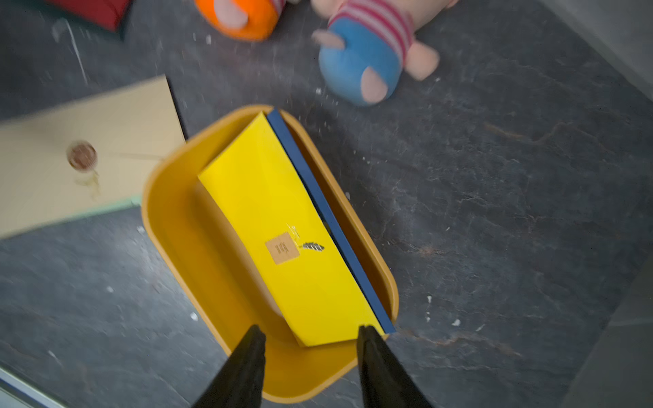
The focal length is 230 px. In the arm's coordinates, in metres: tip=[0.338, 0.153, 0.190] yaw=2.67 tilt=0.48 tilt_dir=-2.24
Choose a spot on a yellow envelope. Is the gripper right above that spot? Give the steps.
Yellow envelope: at (283, 225)
Spot straight below the gripper: (302, 262)
Error right in the picture ≈ -0.019 m
Error up in the picture ≈ 0.033 m
Picture right, in the arm's axes = (cos(yaw), sin(yaw)) = (cos(2.67), sin(2.67)) = (-0.891, 0.454)
Picture up, in the arm's axes = (-sin(yaw), cos(yaw)) = (-0.454, -0.891)
Move = error right × picture right + error up × picture up = -0.019 × (-0.891, 0.454) + 0.033 × (-0.454, -0.891) = (0.002, -0.038) m
New position = tip + move = (0.338, 0.153) + (0.002, -0.038) = (0.340, 0.115) m
Distance to move = √(0.002² + (-0.038)²) = 0.038 m
Lined up (within 0.02 m)? 0.038 ≥ 0.02, so no
